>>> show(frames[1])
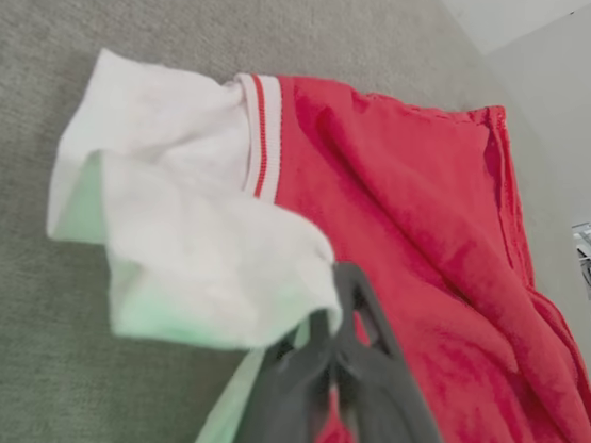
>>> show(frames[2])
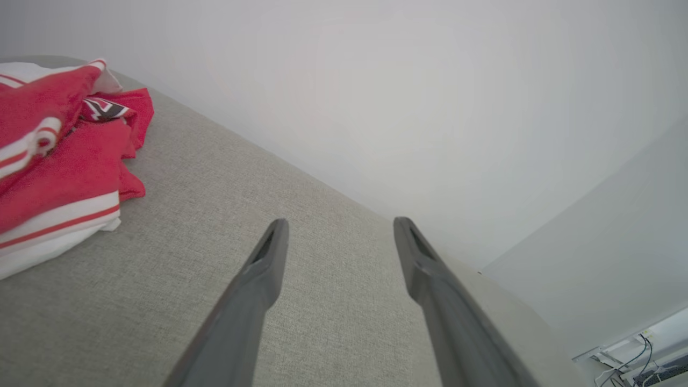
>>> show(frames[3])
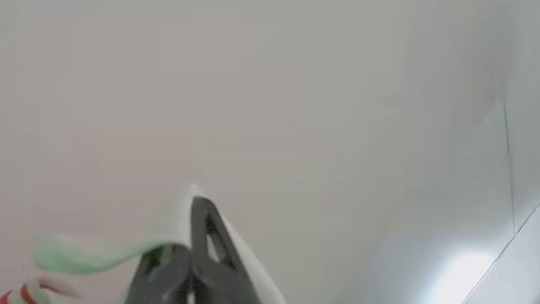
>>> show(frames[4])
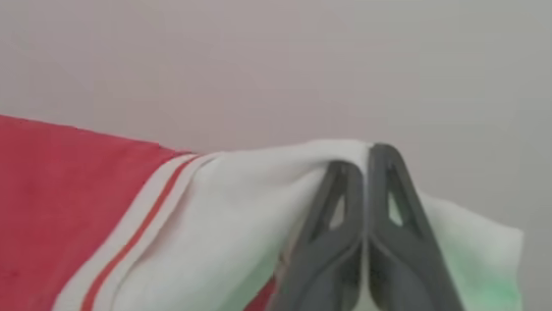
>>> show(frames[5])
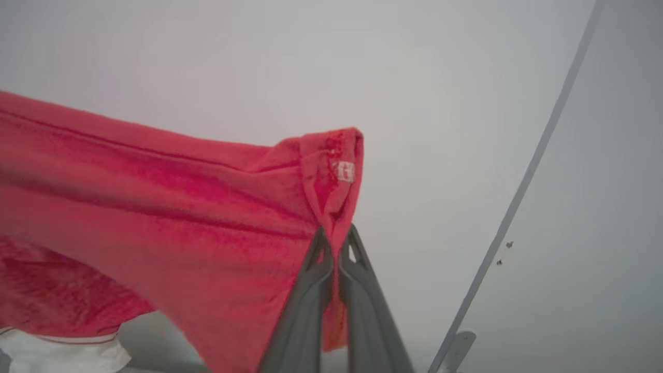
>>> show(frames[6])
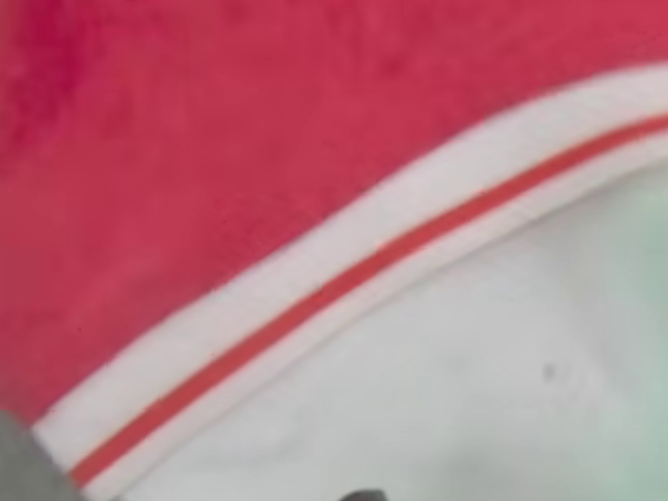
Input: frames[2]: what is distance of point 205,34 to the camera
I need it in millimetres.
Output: 453
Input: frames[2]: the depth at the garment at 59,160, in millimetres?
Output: 159
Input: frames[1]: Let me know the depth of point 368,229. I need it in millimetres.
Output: 215
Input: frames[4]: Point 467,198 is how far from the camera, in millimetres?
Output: 398
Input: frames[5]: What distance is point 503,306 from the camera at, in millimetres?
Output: 458
